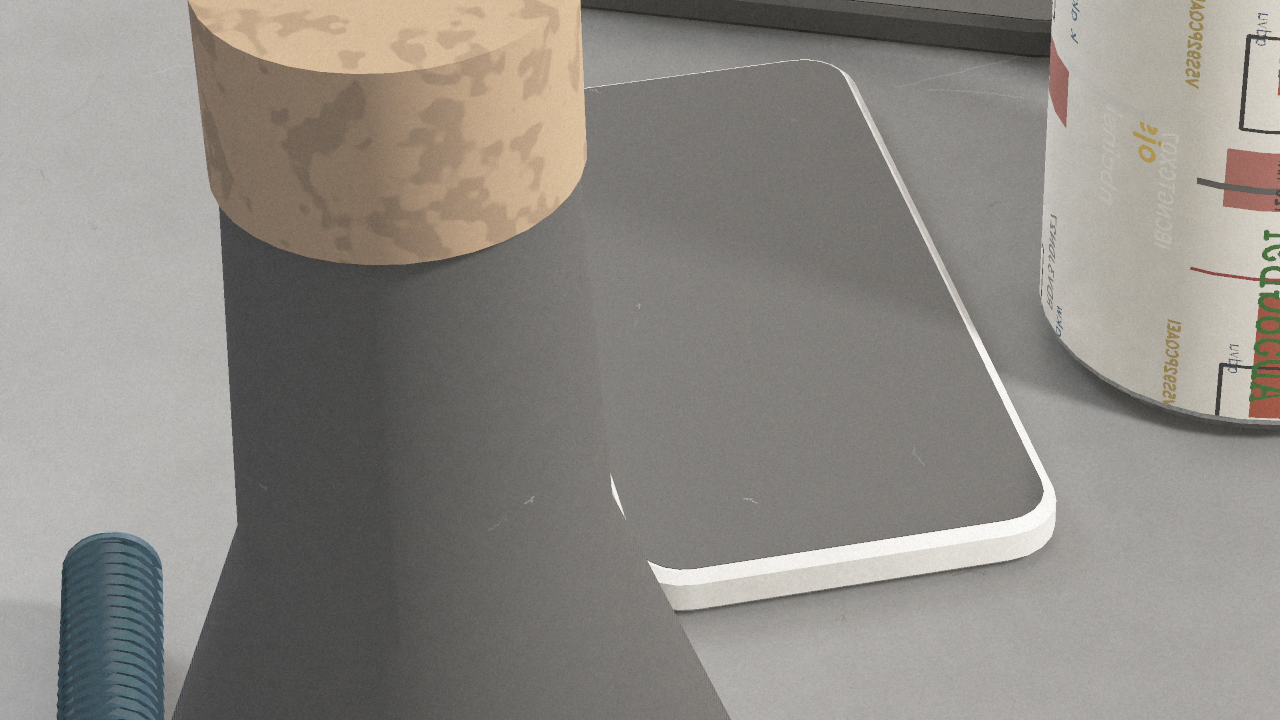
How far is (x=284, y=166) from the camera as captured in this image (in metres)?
0.27

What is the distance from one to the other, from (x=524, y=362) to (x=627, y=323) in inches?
13.21

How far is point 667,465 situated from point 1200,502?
3.42 inches

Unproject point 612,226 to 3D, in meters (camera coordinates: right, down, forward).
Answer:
(-0.005, -0.024, 0.645)

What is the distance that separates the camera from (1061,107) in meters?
0.60

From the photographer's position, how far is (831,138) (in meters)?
0.67

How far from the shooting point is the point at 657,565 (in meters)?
0.57

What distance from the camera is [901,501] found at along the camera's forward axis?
0.58 meters

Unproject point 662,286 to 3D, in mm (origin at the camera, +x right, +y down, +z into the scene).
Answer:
(4, -13, 630)

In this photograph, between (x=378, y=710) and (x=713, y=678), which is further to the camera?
(x=713, y=678)

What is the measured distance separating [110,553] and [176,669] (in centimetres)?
2.2

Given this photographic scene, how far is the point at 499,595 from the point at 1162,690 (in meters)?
0.28

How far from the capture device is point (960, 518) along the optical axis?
1.890 feet

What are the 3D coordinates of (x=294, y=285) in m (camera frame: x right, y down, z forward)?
(-0.027, -0.006, 0.280)

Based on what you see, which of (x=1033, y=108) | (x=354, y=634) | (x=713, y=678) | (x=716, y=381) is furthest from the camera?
(x=1033, y=108)

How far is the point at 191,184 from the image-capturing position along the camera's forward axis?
675 mm

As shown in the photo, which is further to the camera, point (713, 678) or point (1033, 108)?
point (1033, 108)

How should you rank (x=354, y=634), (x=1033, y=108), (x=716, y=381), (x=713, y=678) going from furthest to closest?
(x=1033, y=108), (x=716, y=381), (x=713, y=678), (x=354, y=634)

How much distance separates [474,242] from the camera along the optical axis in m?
0.28

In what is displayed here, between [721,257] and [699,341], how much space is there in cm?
2.5

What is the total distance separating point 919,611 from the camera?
1.873 feet

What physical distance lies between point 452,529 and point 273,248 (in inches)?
1.11
